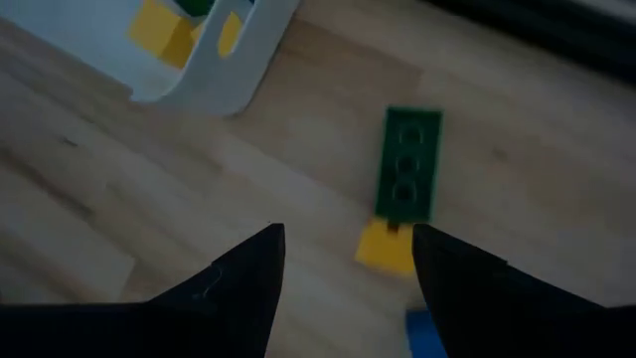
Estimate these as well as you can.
Looking at the image, how far left or right of the fingertips is the green brick seen at (407, 176)? In cm, please. Digits only. Positive means right.
Answer: 3.8
If we only count the gripper's forward direction, how far is the green brick seen at (407, 176) from the fingertips? In cm, please. Digits only.
Answer: 7.5
